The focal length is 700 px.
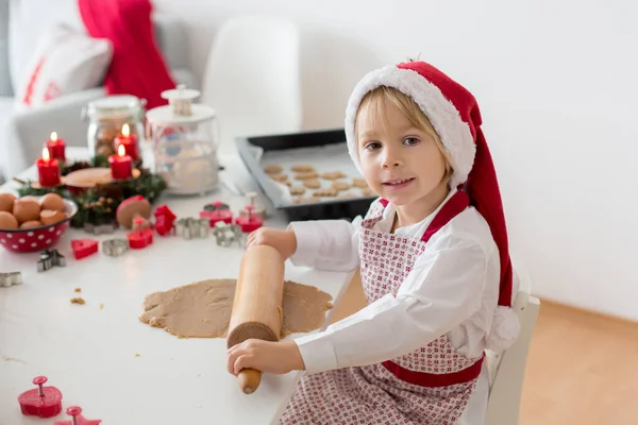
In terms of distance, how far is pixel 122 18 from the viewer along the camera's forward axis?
2.77 m

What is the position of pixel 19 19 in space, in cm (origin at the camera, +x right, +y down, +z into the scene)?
(-140, -91, 330)

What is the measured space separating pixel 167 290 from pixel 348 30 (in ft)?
6.06

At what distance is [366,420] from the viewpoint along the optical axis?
3.68 ft

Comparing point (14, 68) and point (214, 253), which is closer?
point (214, 253)

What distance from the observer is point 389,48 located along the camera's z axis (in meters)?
2.73

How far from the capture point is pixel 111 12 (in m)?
2.80

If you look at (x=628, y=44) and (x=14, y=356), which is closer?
(x=14, y=356)

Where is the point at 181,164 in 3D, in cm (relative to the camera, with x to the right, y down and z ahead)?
(-32, -11, 163)

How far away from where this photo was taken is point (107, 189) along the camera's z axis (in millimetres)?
1529

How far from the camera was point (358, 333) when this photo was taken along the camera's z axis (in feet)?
3.29

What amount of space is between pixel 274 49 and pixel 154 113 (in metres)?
1.19

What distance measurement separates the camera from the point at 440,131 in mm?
1052

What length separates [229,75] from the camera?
283cm

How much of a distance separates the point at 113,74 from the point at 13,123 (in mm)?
513

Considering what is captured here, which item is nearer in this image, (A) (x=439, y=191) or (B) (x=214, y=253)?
(A) (x=439, y=191)

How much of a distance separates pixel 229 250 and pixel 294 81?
1351mm

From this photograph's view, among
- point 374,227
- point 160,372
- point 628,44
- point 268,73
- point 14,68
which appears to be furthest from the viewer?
point 14,68

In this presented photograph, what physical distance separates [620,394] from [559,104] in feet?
3.20

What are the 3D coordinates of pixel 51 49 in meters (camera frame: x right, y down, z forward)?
(-1.08, -0.66, 2.86)

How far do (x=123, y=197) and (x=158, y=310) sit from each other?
0.47 m

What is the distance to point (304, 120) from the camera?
10.0 feet

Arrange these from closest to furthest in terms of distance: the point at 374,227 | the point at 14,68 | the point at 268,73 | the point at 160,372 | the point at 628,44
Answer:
the point at 160,372 → the point at 374,227 → the point at 628,44 → the point at 268,73 → the point at 14,68
